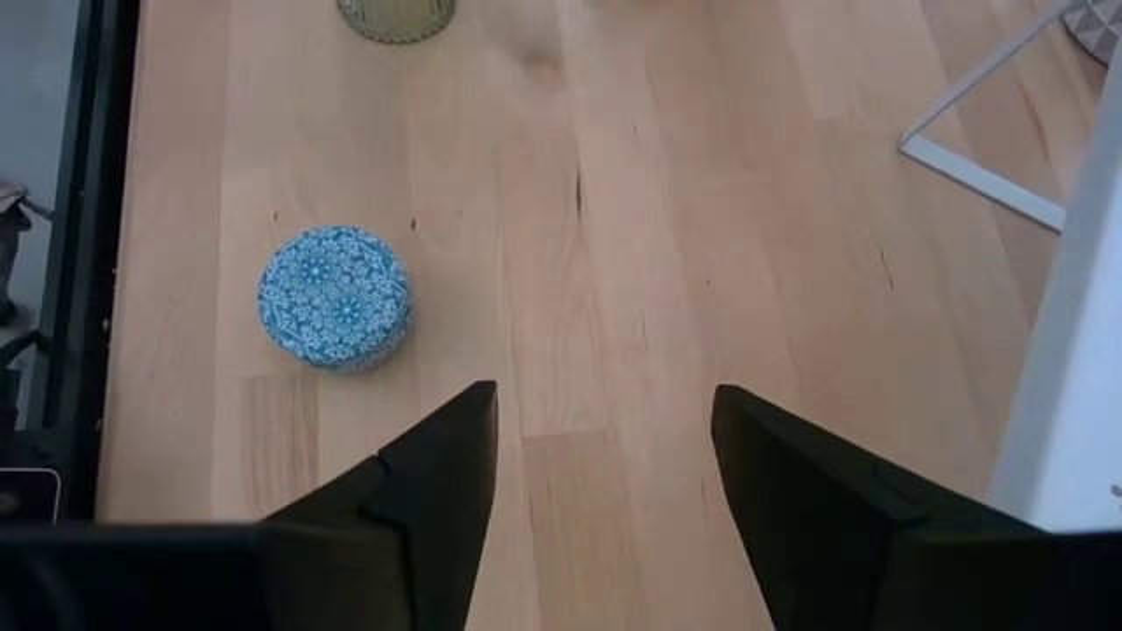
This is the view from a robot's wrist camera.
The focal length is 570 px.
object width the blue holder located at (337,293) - 0.063 metres.
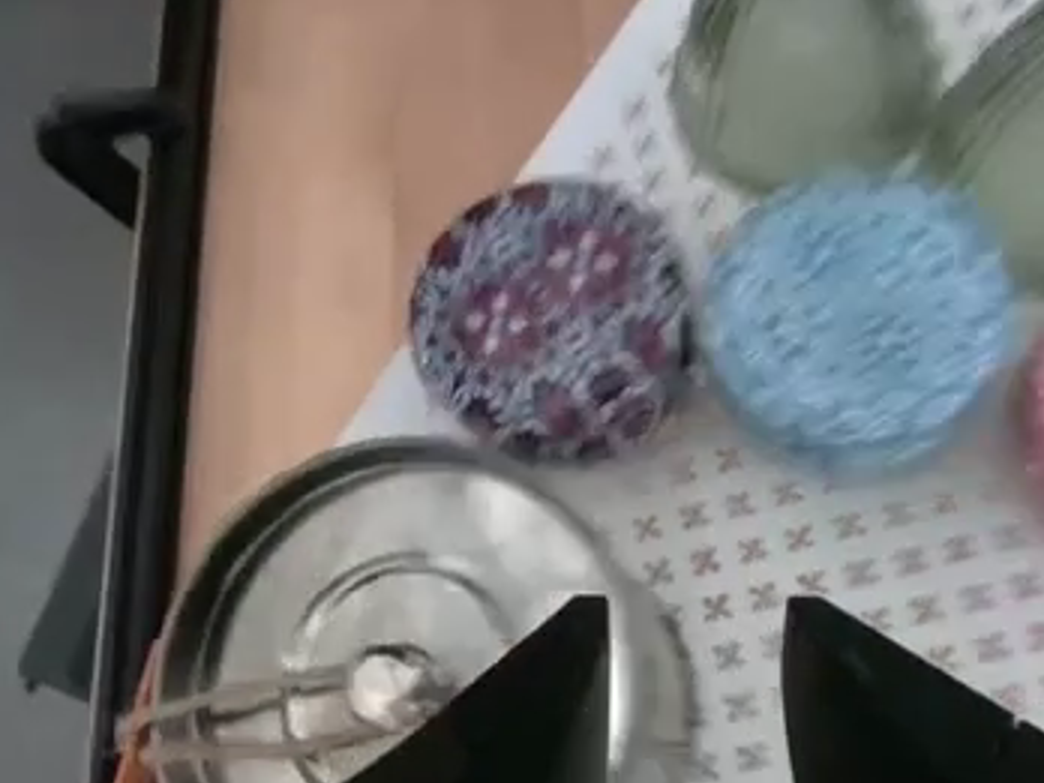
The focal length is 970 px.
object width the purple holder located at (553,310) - 0.062 metres.
